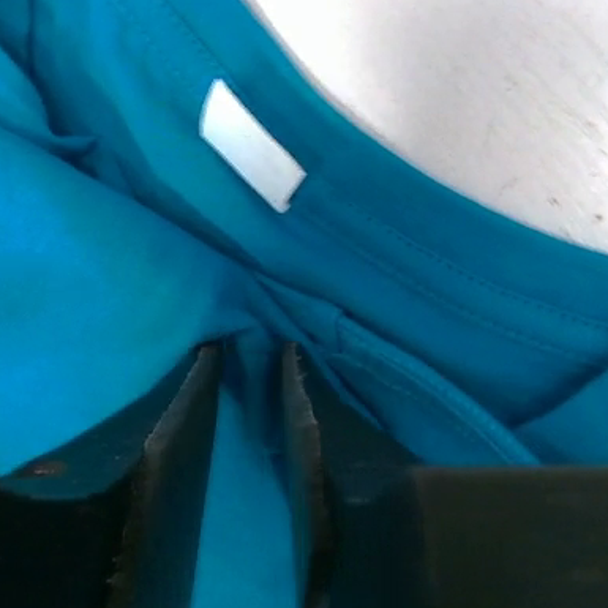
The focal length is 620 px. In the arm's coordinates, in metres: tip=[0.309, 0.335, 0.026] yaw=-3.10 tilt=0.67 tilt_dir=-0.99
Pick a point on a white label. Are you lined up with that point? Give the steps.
White label: pixel (253, 142)
Going straight down, the gripper lands at: (250, 356)
Offset right in the picture: about 0.001 m
Offset up in the picture: about 0.050 m
Picture right, in the arm's axes = (cos(yaw), sin(yaw)) = (cos(-3.10), sin(-3.10)) = (-0.999, -0.042)
Picture up, in the arm's axes = (-sin(yaw), cos(yaw)) = (0.042, -0.999)
Move = offset right * picture right + offset up * picture up = 0.001 * (-0.999, -0.042) + 0.050 * (0.042, -0.999) = (0.001, -0.050) m
Goal = tip + move = (0.309, 0.335) + (0.001, -0.050) = (0.310, 0.285) m
Length of the move = sqrt(0.001^2 + (-0.050)^2) = 0.050 m
Lined up (within 0.02 m)? 0.050 >= 0.02, so no
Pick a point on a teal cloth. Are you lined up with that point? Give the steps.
Teal cloth: pixel (245, 422)
Going straight down, the gripper lands at: (250, 356)
Offset right in the picture: about 0.001 m
Offset up in the picture: about -0.014 m
Picture right, in the arm's axes = (cos(yaw), sin(yaw)) = (cos(-3.10), sin(-3.10)) = (-0.999, -0.042)
Picture up, in the arm's axes = (-sin(yaw), cos(yaw)) = (0.042, -0.999)
Move = offset right * picture right + offset up * picture up = 0.001 * (-0.999, -0.042) + (-0.014) * (0.042, -0.999) = (-0.002, 0.014) m
Goal = tip + move = (0.309, 0.335) + (-0.002, 0.014) = (0.307, 0.349) m
Length of the move = sqrt((-0.002)^2 + 0.014^2) = 0.014 m
Lined up (within 0.02 m)? 0.014 < 0.02, so yes
